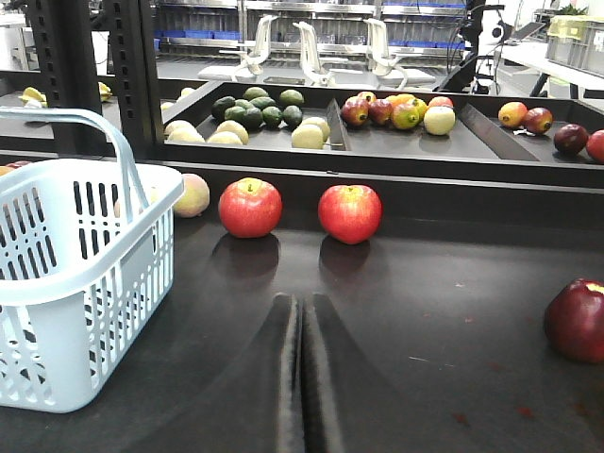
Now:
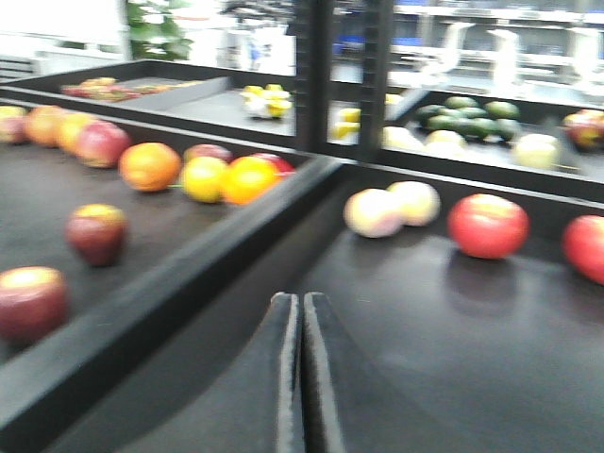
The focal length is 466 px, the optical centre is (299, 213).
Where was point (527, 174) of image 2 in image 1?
[291, 154]
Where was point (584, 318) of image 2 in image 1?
[329, 277]
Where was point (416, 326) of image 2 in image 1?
[171, 316]
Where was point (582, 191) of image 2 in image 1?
[340, 164]
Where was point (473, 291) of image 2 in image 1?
[235, 271]
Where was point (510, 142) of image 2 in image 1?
[296, 127]
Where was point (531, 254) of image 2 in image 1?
[296, 227]
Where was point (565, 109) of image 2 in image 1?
[344, 93]
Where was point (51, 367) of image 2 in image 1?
out of view
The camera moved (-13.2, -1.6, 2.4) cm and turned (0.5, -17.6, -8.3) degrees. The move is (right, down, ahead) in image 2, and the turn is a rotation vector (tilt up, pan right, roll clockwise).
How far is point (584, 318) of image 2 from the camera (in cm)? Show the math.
Same point in image 1: (329, 277)
Lens distortion: small
Corrected for the turn = (329, 277) rotated by (-0.5, 17.6, 8.3) degrees = (469, 300)
Parallax in x = 469 - 584 = -115 px
Pixels from centre = 469 - 299 = 170 px
Depth = (focal length * move right - pixels from centre * move ahead) / parallax = (466 * (-13.2) - 170 * 2.4) / (-115) = (-6151.2 - 408) / (-115) = -6559.2 / (-115) = 57.0 cm
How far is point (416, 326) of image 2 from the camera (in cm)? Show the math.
Same point in image 1: (171, 316)
Lens distortion: small
Corrected for the turn = (171, 316) rotated by (-0.5, 17.6, 8.3) degrees = (303, 307)
Parallax in x = 303 - 416 = -113 px
Pixels from centre = 303 - 299 = 4 px
Depth = (focal length * move right - pixels from centre * move ahead) / parallax = (466 * (-13.2) - 4 * 2.4) / (-113) = (-6151.2 - 9.6) / (-113) = -6160.8 / (-113) = 54.5 cm
